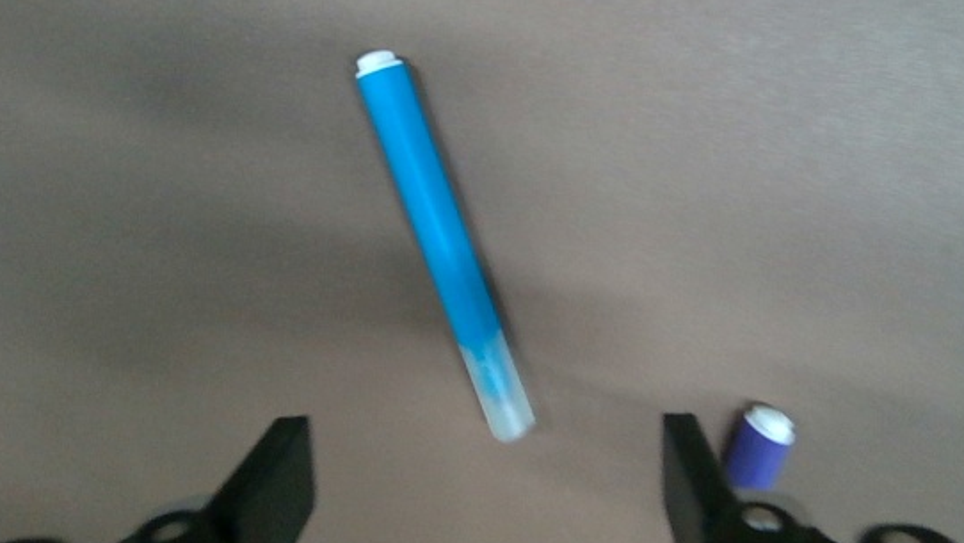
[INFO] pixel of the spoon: no spoon in this image
[INFO] L/R of the purple pen seen at <758, 444> w.r.t. gripper: right
[INFO] fingers to the blue marker seen at <441, 244> forward along the approach axis: 56 mm
